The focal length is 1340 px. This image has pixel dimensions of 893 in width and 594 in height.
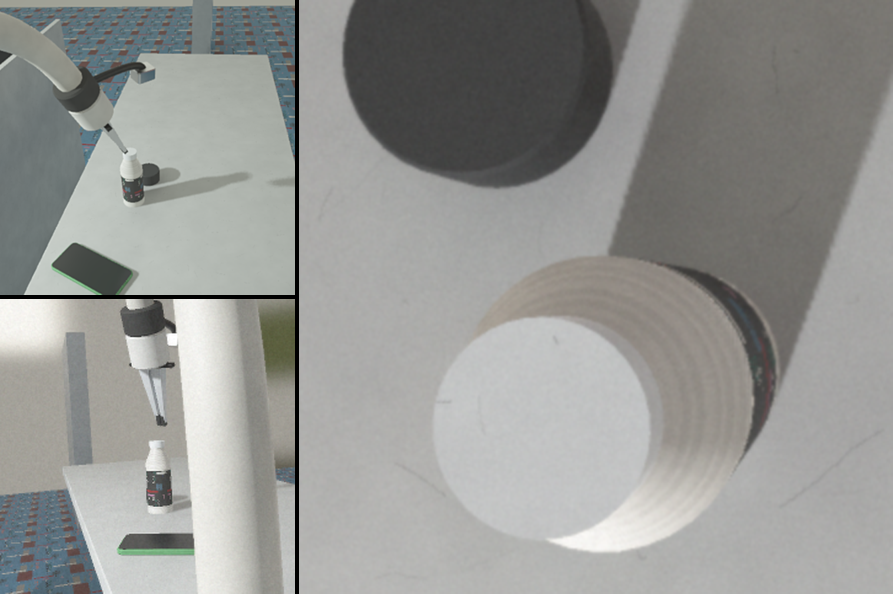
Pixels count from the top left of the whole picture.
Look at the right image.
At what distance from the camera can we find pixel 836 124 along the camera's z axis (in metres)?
0.314

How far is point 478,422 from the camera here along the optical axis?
7.22 inches

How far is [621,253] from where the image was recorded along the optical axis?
12.74 inches

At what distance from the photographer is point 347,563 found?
0.337 meters

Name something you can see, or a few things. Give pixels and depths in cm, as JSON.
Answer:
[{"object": "bottle", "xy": [598, 408], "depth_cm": 18.0}, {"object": "cylinder", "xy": [476, 56], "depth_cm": 29.8}]

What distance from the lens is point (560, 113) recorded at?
294mm

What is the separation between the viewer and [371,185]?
33.5 centimetres

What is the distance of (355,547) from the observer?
0.336 meters
